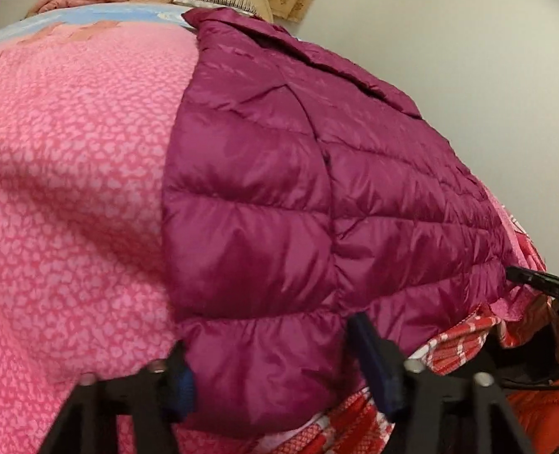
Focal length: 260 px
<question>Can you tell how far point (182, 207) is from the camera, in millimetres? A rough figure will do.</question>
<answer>about 76 millimetres</answer>
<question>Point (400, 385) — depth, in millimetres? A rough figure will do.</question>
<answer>about 59 millimetres</answer>
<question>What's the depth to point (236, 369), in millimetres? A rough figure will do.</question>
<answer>about 72 millimetres</answer>
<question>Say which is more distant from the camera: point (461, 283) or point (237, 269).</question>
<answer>point (461, 283)</answer>
